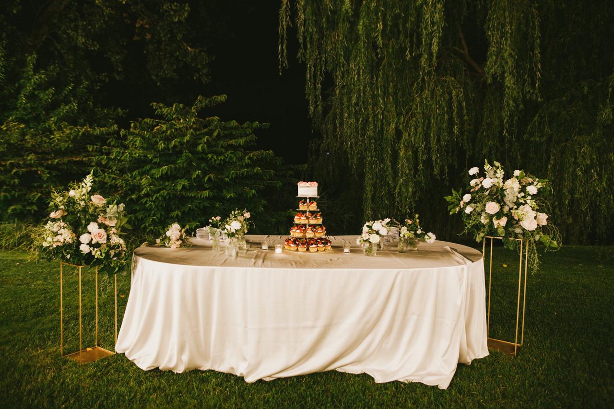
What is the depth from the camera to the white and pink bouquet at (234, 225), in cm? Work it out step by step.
Opposite edges: (236, 209), (236, 238)
Actual size across the line of sight ≈ 24.6 cm
Apparent size = 238 − 209 = 29 px
Focal length ≈ 390 px
Distance = focal length × actual size / apparent size = 390 × 24.6 / 29 = 330.8 cm
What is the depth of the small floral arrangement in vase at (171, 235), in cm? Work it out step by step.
Opposite edges: (155, 240), (190, 240)
Actual size across the line of sight ≈ 30.5 cm
Apparent size = 190 − 155 = 35 px
Distance = focal length × actual size / apparent size = 390 × 30.5 / 35 = 339.9 cm
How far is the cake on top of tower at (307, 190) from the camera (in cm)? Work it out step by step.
Opposite edges: (297, 189), (318, 189)
Actual size across the line of sight ≈ 17.4 cm
Apparent size = 318 − 297 = 21 px
Distance = focal length × actual size / apparent size = 390 × 17.4 / 21 = 323.1 cm
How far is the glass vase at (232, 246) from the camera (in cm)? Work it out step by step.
Opposite edges: (234, 237), (230, 256)
Actual size across the line of sight ≈ 15.7 cm
Apparent size = √((234 − 230)² + (256 − 237)²) = 19 px
Distance = focal length × actual size / apparent size = 390 × 15.7 / 19 = 322.3 cm
